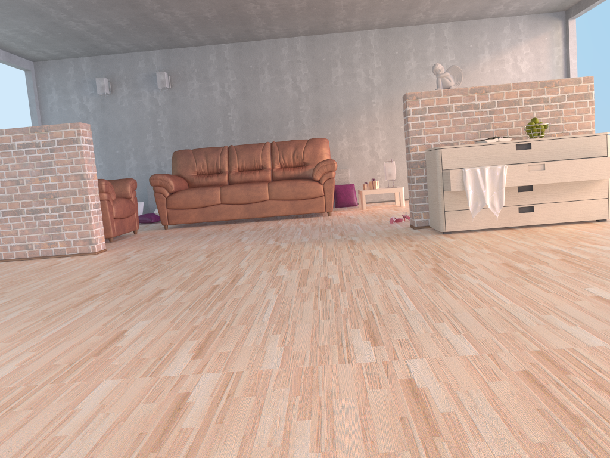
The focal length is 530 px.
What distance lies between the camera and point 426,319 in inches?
67.4

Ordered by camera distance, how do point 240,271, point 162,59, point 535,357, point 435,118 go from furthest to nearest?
point 162,59 > point 435,118 > point 240,271 > point 535,357

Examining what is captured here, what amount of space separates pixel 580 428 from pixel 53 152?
4.20m

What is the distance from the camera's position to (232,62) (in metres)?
7.65

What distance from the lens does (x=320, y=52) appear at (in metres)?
7.59

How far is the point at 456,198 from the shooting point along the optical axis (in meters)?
3.67

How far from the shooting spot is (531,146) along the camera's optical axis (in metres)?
3.65

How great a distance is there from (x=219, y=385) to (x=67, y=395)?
0.39 metres

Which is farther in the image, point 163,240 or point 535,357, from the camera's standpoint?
point 163,240

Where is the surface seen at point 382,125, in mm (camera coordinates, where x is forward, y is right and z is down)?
(7670, 1120, -1501)

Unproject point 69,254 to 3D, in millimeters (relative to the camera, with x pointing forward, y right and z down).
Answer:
(4274, -1906, 205)

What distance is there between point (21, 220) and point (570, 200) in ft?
13.7

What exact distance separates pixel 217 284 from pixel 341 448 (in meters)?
1.71

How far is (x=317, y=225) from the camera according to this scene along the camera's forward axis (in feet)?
16.8

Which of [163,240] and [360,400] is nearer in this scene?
[360,400]

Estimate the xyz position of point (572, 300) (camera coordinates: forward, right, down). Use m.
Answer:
(1.79, 0.91, 0.24)

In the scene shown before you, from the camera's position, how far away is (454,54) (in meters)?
7.53

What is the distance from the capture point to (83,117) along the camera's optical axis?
25.6ft

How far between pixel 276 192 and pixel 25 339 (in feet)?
14.2

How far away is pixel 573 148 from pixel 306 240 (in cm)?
198

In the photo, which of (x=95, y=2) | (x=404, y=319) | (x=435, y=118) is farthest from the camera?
(x=95, y=2)

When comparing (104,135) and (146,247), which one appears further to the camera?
(104,135)

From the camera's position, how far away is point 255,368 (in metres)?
1.40
